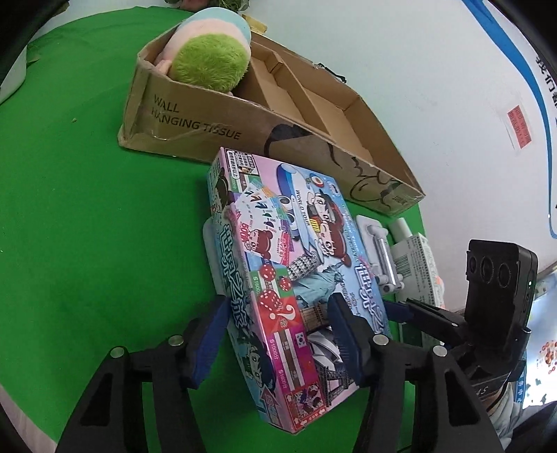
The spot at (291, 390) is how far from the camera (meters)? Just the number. 0.098
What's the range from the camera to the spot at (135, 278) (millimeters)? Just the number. 120
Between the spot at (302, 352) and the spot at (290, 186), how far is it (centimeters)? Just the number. 12.0
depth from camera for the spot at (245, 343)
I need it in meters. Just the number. 0.118
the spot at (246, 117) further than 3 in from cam yes
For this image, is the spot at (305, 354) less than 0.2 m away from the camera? yes
